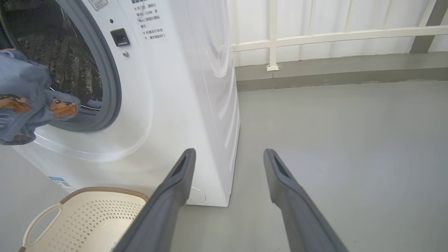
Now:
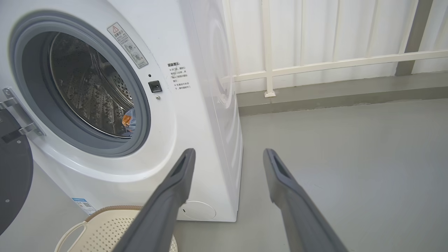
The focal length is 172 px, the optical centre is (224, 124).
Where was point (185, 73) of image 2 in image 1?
[157, 14]
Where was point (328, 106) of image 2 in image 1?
[335, 83]
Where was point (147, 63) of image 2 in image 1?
[106, 3]
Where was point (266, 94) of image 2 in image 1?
[268, 68]
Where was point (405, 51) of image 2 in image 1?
[426, 24]
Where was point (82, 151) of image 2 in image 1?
[48, 125]
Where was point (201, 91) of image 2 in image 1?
[181, 43]
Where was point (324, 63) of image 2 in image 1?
[335, 33]
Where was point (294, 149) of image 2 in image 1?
[295, 129]
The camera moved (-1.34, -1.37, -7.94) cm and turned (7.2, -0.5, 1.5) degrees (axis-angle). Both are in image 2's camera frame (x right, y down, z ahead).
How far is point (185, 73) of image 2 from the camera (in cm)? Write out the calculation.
Match in image 1: (157, 14)
Lens distortion: small
With the camera's turn undone = (157, 14) rotated by (-7.2, 0.5, -1.5) degrees = (161, 44)
Parallax in y = 44 - 73 = -29 px
Pixels from centre = 44 - 124 = -80 px
Depth = (focal length × move down - pixels from centre × move ahead) / parallax = (172 × (-1.37) - (-80) × (-7.94)) / (-29) = (-235.64 - 635.2) / (-29) = -870.84 / (-29) = 30.0 cm
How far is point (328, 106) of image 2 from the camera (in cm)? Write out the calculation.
Match in image 1: (335, 83)
Lens distortion: small
With the camera's turn undone = (335, 83) rotated by (-7.2, 0.5, -1.5) degrees = (334, 102)
Parallax in x = 334 - 328 = 6 px, too small to triangulate
Depth by eye ≈ 100.6 cm
